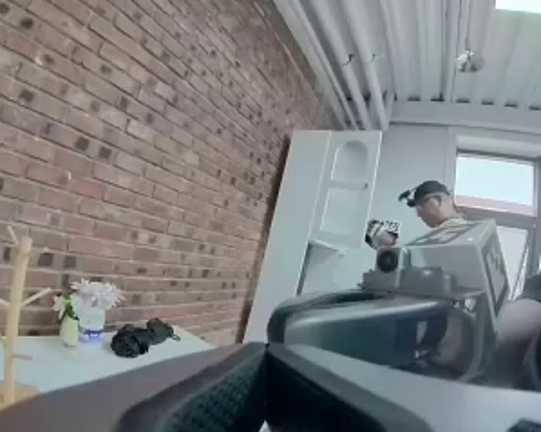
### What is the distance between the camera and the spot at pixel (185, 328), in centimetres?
118.8 centimetres.

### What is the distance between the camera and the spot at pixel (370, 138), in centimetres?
146.8 centimetres.

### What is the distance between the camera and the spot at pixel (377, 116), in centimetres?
240.1 centimetres.

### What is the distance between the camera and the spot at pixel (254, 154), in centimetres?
147.5 centimetres.

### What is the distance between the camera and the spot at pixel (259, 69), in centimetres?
138.8 centimetres.

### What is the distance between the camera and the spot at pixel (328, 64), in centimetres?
183.6 centimetres.

